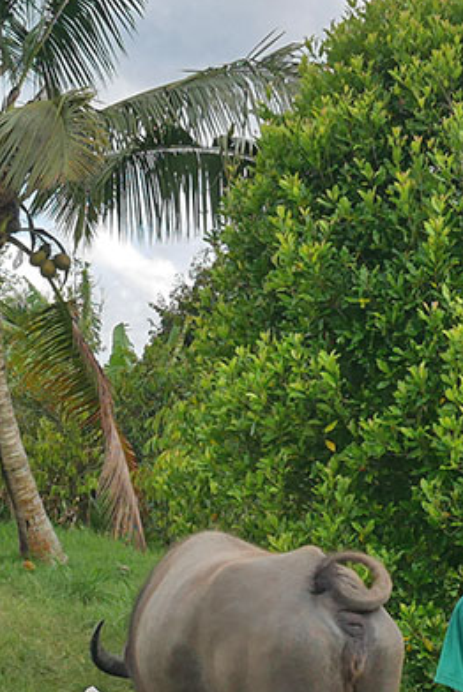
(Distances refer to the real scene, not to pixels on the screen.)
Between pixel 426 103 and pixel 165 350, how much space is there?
7.54m

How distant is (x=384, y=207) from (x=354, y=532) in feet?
5.41

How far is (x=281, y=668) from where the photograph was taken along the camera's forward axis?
3409 millimetres

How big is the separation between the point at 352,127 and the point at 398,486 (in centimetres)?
191

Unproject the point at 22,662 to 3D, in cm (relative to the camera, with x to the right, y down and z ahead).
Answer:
(-138, 209, 717)

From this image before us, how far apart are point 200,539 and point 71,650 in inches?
140

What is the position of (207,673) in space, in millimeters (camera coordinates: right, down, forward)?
(-82, 1124, 3772)

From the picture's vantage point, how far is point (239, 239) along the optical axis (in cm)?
647

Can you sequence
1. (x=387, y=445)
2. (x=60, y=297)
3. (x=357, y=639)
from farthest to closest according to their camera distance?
1. (x=60, y=297)
2. (x=387, y=445)
3. (x=357, y=639)

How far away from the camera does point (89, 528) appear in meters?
13.5

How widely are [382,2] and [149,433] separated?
706 cm

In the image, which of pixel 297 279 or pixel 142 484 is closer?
pixel 297 279

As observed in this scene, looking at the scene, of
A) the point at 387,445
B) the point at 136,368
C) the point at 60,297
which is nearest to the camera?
the point at 387,445

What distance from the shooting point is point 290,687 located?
3395 millimetres

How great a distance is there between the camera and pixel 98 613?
8.64 meters

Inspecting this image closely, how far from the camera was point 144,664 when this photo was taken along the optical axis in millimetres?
4137

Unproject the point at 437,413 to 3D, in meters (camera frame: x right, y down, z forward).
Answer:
(0.97, 0.33, 5.36)

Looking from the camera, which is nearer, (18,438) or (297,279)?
(297,279)

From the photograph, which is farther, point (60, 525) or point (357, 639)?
point (60, 525)

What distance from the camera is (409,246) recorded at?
18.5ft

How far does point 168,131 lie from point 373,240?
5.39 m

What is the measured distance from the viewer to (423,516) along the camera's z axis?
18.6ft

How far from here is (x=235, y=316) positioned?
636 centimetres
